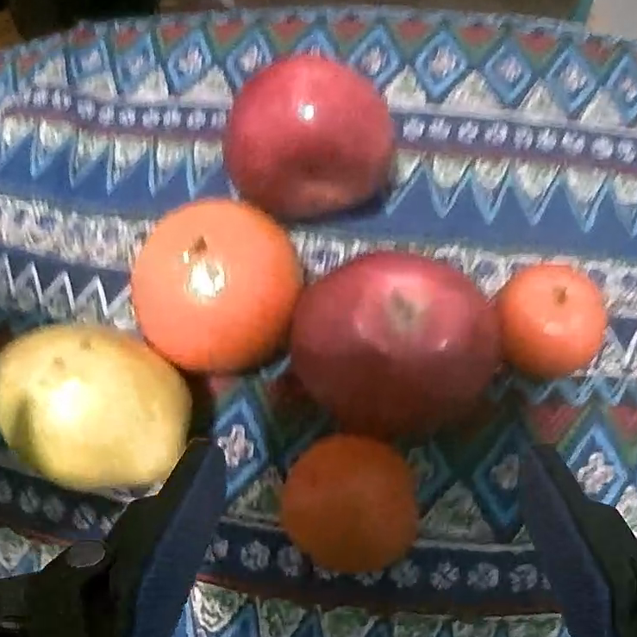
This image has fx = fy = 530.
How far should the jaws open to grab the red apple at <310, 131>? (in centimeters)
approx. 6.7 cm

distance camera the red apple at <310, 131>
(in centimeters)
approx. 18.7 cm

